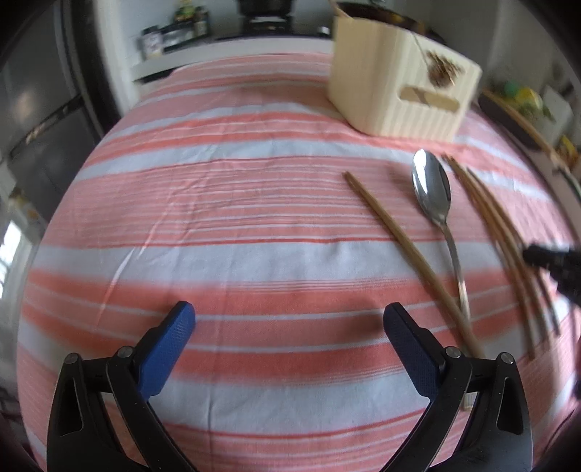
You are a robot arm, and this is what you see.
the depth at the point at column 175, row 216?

14.2 cm.

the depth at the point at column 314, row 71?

33.4 cm.

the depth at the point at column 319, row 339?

10.3 cm.

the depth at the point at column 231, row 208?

14.6 cm.

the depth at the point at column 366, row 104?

18.3 cm.

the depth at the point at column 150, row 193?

15.3 cm.

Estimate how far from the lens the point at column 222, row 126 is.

20.4 cm.

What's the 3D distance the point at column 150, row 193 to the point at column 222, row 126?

10.4 cm.

